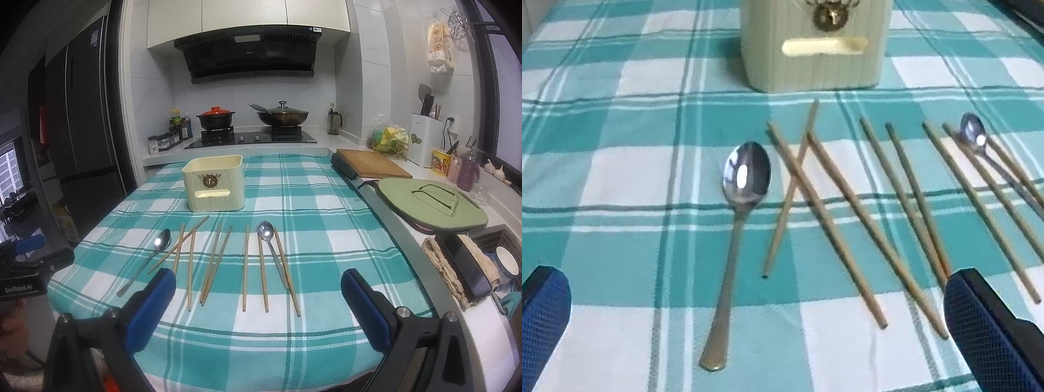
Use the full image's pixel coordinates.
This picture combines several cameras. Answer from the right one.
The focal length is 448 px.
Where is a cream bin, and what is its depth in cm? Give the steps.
Location: (814, 31)
Opposite edges: (740, 24), (889, 24)
Size in pixels = 889 - 740 = 149 px
Actual size ≈ 16.4 cm
Depth = focal length * actual size / size in pixels = 448 * 16.4 / 149 = 49.3 cm
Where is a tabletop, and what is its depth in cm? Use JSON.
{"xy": [584, 128], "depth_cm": 44.8}
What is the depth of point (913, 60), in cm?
57.4
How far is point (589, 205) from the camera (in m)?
0.363
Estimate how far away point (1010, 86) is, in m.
0.529
